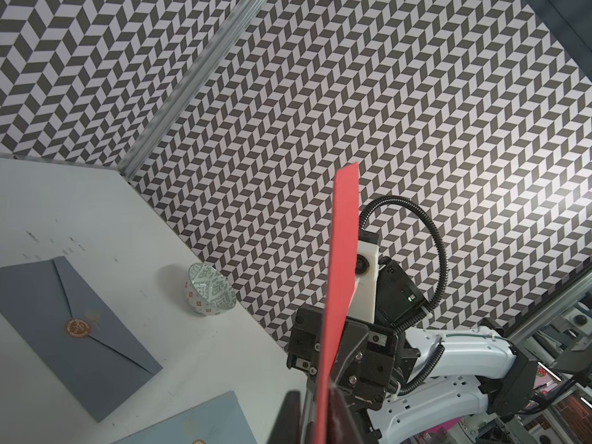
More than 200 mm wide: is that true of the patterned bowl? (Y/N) N
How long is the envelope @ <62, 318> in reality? Approx. 226 mm
